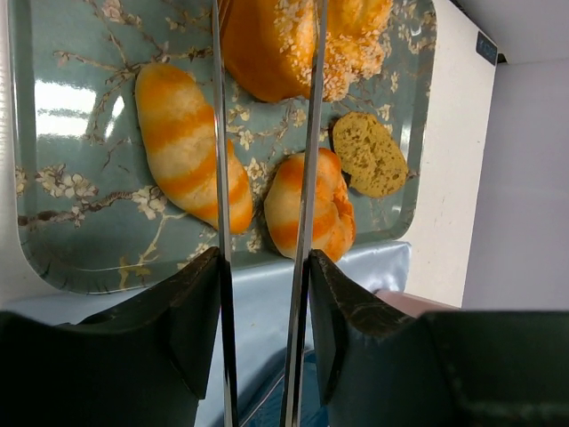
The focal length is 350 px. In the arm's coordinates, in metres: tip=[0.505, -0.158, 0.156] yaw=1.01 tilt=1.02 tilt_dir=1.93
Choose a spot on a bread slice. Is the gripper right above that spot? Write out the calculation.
Bread slice: at (366, 149)
Spot straight below the gripper: (140, 222)
Gap right in the image ≈ 0.224 m
Gap up in the image ≈ 0.057 m
Image right, in the arm's axes = (cos(yaw), sin(yaw)) = (cos(1.01), sin(1.01)) = (0.532, 0.847)
Image up, in the arm's axes = (-sin(yaw), cos(yaw)) = (-0.847, 0.532)
Move = gap right × image right + gap up × image up = 0.224 × (0.532, 0.847) + 0.057 × (-0.847, 0.532) = (0.071, 0.220) m
Goal = tip + move = (0.505, -0.158) + (0.071, 0.220) = (0.576, 0.062) m
Distance to move = √(0.071² + 0.220²) = 0.231 m
Lined up (within 0.02 m)? 0.231 ≥ 0.02, so no
